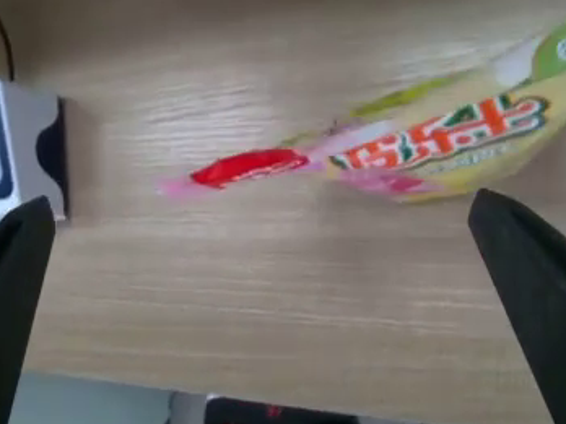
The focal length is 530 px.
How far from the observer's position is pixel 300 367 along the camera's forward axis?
36.8cm

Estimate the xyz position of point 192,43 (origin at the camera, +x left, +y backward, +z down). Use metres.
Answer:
(0.070, -0.413, -0.130)

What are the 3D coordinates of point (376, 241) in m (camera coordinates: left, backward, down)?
(-0.061, -0.361, 0.020)

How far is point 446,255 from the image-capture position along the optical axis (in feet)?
1.142

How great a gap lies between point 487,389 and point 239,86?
262 mm

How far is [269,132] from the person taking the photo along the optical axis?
38.8cm

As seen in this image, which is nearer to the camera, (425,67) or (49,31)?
(425,67)

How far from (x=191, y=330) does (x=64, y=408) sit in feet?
3.661

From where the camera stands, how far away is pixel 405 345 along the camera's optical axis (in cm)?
35.1

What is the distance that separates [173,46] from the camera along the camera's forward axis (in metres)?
0.417

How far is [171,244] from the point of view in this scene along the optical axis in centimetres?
40.5

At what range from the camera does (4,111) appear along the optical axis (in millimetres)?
396

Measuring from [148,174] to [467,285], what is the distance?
0.244m

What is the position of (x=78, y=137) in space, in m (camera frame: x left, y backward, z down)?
(0.174, -0.440, -0.064)

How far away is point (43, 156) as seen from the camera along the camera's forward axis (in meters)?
0.425

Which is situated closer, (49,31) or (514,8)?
(514,8)

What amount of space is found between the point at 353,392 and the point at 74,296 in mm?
240

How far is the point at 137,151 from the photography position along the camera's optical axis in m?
0.421

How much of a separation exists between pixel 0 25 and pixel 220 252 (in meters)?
0.308

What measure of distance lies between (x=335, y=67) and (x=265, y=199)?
0.335ft

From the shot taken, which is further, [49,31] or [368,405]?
[49,31]
